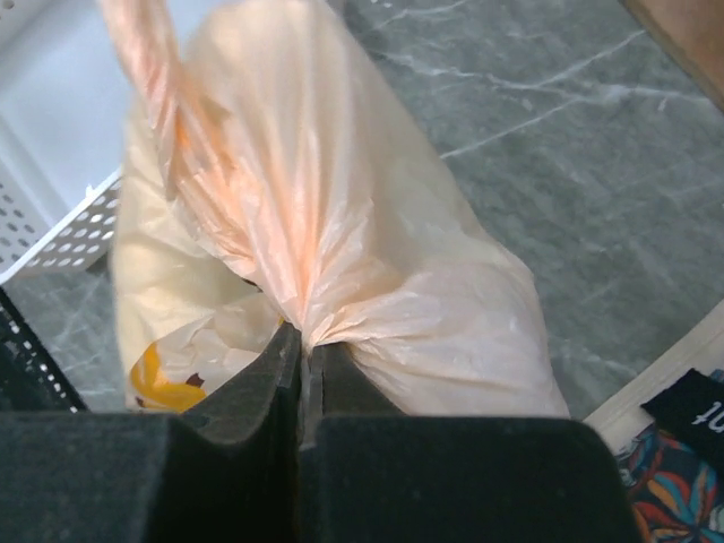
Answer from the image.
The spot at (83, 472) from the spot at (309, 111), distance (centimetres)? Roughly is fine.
I get 13 cm.
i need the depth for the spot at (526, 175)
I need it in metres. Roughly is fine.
About 0.34 m.
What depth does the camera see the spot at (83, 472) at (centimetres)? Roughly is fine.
Depth: 3 cm.
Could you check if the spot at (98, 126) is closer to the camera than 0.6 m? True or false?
true
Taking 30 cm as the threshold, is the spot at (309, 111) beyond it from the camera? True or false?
false
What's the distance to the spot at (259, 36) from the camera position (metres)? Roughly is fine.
0.15 m.
